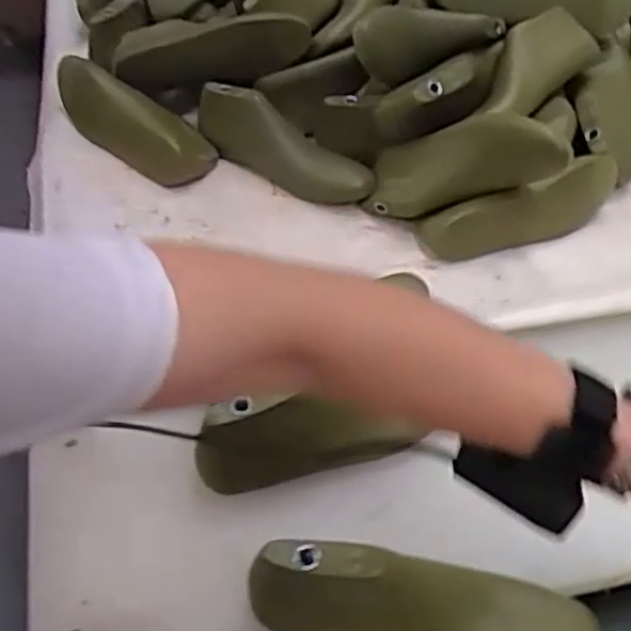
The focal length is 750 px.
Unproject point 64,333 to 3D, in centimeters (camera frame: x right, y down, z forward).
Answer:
(-9.3, 0.7, 27.8)

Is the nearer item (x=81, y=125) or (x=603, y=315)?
(x=603, y=315)

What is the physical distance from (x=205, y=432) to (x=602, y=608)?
33.7cm

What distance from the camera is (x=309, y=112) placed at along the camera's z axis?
0.874 m

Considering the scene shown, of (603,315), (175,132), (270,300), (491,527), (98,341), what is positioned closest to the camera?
(98,341)

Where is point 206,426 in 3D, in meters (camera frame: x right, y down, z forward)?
(-0.079, 0.080, 0.546)

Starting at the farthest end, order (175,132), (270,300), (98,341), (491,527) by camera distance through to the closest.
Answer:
(175,132), (491,527), (270,300), (98,341)

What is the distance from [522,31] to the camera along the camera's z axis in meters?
0.842

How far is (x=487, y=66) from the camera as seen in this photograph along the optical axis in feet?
2.878

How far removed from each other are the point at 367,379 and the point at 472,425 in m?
0.058

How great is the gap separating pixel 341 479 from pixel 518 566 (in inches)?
5.83

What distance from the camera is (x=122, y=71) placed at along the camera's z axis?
89.5cm

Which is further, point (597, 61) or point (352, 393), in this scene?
point (597, 61)

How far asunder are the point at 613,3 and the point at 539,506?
714 mm

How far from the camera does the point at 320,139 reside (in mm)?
901

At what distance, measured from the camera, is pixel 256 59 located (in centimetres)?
85.1

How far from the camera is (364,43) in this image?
0.879 meters

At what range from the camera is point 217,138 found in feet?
2.802

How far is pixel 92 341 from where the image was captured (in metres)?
0.282

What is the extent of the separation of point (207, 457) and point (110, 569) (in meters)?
0.145

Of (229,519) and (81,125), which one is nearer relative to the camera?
(229,519)

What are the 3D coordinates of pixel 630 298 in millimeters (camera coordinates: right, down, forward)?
(315, -17, 757)

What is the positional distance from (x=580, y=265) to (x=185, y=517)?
473 millimetres
